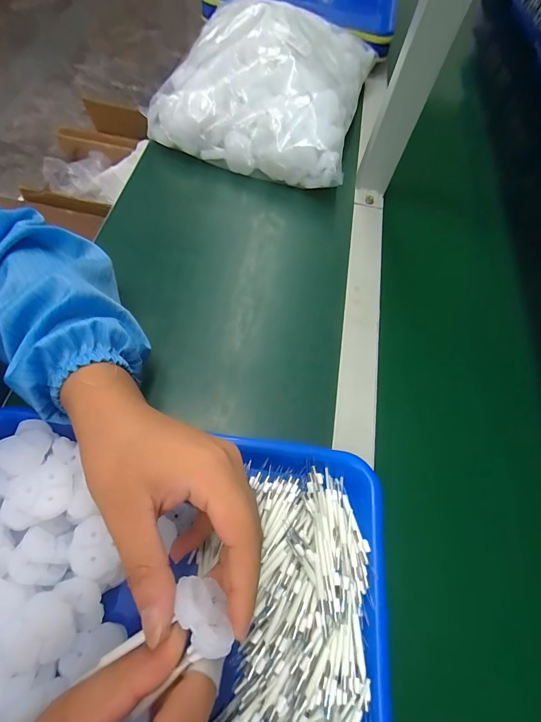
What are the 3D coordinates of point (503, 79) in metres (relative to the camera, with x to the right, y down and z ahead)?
(0.460, -0.550, 0.762)

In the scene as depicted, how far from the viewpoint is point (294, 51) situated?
45.9 centimetres

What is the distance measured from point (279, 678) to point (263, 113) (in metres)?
0.563

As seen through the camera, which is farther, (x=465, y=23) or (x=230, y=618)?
(x=465, y=23)

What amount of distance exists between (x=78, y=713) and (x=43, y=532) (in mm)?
115

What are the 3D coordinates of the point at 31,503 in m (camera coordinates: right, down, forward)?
(-0.159, 0.095, 0.209)

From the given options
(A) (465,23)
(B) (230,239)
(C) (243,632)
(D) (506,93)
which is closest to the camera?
(C) (243,632)

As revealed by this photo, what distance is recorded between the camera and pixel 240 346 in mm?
361

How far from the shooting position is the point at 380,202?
49.2 centimetres

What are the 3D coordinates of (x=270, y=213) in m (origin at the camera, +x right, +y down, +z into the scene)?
(-0.001, -0.188, 0.465)

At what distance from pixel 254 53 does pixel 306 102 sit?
84 mm

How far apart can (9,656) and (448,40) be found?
608mm

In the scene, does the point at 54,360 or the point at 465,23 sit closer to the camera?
the point at 54,360

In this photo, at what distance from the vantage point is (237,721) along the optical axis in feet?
0.623

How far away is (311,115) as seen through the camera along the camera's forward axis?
44.8 centimetres

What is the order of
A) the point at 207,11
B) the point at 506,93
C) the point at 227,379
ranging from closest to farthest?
the point at 227,379 → the point at 207,11 → the point at 506,93

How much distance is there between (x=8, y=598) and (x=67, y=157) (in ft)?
3.017

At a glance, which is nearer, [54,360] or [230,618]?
[230,618]

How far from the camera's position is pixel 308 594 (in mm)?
229

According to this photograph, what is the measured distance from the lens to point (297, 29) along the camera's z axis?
0.476m

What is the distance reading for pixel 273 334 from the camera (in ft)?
1.213

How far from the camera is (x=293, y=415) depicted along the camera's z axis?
1.127 feet

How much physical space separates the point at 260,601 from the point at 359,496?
0.378 ft
